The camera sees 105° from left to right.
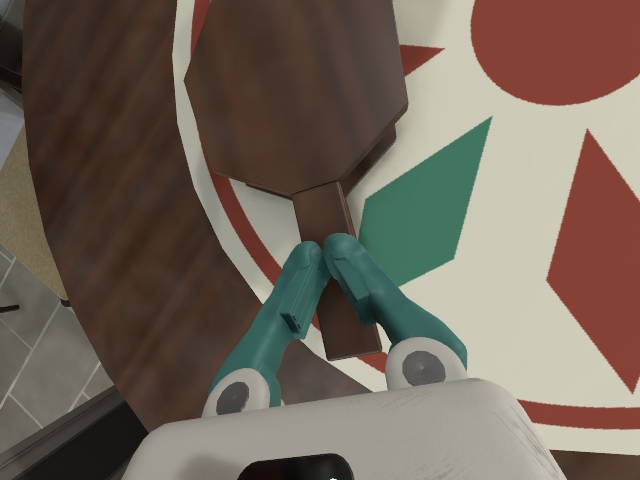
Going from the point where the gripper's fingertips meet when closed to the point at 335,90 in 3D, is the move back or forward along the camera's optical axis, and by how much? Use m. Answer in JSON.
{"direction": "forward", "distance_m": 0.018}

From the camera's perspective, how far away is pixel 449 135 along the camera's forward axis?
180 mm

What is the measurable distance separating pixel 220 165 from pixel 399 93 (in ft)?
0.360

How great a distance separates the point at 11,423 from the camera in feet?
4.118

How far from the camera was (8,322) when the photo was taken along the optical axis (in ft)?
4.077

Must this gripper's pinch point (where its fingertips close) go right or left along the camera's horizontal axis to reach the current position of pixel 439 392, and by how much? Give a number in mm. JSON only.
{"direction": "right", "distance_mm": 17}

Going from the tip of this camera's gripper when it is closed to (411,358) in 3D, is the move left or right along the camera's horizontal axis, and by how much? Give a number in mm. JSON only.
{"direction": "right", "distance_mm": 19}

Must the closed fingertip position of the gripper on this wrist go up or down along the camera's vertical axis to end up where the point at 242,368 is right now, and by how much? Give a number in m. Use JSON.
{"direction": "down", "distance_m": 0.031}

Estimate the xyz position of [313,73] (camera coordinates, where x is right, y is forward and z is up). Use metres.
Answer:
(-0.004, 0.145, 0.098)

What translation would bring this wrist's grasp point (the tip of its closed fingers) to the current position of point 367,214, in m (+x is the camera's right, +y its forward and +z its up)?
(0.034, 0.068, 0.027)

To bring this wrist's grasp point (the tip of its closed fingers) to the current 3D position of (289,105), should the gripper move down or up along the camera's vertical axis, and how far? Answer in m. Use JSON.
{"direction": "up", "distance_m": 0.087}

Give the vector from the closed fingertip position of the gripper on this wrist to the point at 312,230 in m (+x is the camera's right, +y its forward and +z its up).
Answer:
(-0.007, 0.009, 0.012)

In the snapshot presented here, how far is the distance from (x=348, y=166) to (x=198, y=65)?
127mm

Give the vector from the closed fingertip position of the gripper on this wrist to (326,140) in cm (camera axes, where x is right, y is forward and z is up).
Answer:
(0.0, 1.5, 6.3)

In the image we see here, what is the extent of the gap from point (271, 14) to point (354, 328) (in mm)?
197

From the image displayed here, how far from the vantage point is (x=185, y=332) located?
220 millimetres

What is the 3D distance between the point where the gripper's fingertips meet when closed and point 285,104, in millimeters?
94

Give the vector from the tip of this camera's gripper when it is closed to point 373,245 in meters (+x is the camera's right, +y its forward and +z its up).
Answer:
(0.038, 0.068, 0.003)

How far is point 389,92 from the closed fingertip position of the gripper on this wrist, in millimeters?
94

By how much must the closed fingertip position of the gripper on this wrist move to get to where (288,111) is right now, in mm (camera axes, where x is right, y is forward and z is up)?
(-22, 22, 83)
